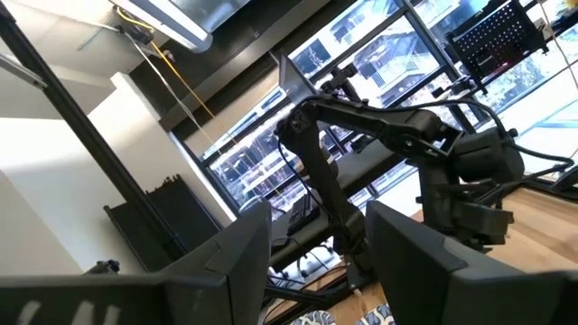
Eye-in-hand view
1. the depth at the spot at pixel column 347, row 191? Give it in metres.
roughly 1.03 metres
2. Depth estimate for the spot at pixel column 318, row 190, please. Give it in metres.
roughly 0.67 metres
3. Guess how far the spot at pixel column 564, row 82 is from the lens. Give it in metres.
roughly 3.04 metres
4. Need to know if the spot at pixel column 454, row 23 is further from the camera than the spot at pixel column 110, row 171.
yes
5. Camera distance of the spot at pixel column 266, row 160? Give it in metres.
roughly 3.65 metres
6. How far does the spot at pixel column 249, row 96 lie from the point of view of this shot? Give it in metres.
roughly 3.55 metres
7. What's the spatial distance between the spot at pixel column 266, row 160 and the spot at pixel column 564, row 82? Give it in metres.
roughly 3.33 metres
